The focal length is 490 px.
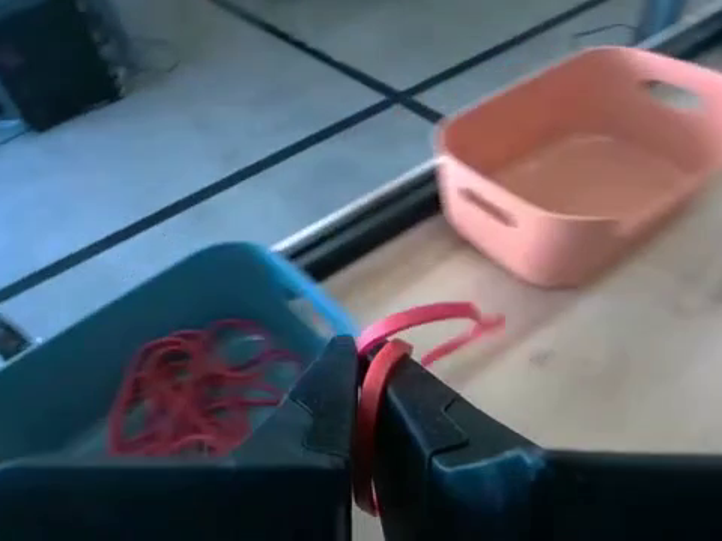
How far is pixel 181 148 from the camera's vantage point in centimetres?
199.6

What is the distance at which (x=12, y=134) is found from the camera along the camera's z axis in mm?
2237

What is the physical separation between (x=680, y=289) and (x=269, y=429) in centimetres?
26.1

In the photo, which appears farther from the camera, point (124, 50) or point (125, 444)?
point (124, 50)

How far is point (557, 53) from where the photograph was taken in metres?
2.223

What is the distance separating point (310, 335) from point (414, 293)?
75mm

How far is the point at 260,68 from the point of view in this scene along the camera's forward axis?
2.441 metres

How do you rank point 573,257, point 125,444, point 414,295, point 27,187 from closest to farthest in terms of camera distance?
point 125,444, point 573,257, point 414,295, point 27,187

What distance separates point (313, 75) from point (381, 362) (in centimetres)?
244.5

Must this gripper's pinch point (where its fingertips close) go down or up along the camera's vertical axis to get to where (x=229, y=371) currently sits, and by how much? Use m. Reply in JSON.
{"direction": "down", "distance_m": 0.029}

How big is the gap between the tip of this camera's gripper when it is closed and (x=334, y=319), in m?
0.080

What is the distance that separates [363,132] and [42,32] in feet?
4.983

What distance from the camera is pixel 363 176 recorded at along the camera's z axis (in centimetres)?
175.1

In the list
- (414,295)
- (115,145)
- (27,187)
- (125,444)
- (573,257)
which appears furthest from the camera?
(115,145)

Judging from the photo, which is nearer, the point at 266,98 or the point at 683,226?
the point at 683,226

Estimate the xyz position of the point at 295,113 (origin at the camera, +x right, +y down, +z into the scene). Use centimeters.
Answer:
(-28.7, -68.1, 209.9)

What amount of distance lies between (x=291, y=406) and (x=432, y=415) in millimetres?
20

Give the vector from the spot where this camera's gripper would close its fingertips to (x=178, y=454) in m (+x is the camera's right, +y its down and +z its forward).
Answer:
(-0.076, 0.057, 0.087)

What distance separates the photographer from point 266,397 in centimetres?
22.6

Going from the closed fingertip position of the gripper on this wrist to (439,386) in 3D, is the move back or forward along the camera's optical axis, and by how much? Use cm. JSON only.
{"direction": "back", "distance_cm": 3.0}

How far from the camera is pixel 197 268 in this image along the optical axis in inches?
8.57

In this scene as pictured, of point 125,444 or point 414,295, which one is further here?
point 414,295

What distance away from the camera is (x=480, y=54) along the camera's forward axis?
229.1 cm

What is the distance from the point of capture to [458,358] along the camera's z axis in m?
0.241

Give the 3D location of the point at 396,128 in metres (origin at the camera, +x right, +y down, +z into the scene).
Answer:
(0.134, -0.559, 1.940)

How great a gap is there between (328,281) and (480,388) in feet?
0.332

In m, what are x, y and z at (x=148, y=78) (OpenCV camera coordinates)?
(-1.133, -1.022, 2.498)
